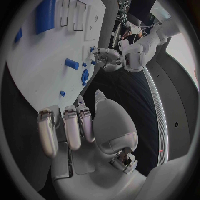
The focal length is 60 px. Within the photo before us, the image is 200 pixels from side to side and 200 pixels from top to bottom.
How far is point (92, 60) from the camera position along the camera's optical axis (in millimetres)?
310

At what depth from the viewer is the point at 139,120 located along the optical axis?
2.491 feet

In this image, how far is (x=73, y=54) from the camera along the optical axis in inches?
5.54

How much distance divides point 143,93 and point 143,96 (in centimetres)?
12.4

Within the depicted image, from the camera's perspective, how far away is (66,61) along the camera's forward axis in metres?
0.118

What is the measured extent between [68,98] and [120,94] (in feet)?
2.842

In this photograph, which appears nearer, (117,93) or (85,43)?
(85,43)

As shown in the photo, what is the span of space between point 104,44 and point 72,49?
1.434 ft

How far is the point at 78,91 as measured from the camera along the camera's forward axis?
302 mm

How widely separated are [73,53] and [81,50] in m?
0.051

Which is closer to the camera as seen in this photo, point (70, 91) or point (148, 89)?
point (70, 91)

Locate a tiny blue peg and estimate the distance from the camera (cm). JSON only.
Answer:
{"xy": [62, 93], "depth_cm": 14.1}

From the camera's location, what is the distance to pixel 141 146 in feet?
1.857

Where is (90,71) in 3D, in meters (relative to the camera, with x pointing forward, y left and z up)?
(0.363, 0.058, 0.156)

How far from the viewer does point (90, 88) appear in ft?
2.696

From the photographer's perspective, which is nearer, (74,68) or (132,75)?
(74,68)

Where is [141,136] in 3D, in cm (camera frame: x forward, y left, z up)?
(64.3, -67.3, -44.7)

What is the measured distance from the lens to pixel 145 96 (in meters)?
1.117
